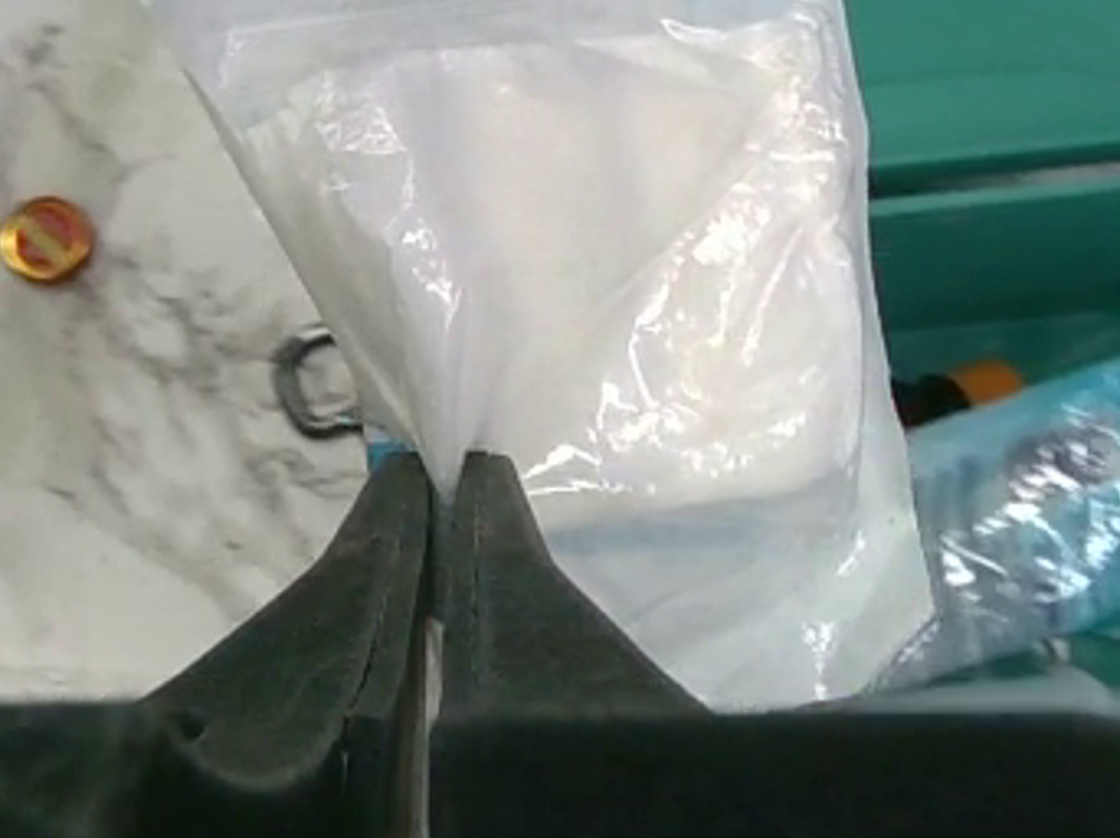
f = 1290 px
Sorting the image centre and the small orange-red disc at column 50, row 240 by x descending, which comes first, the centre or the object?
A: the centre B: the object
A: the centre
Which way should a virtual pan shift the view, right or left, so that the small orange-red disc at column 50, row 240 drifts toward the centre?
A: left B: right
A: left
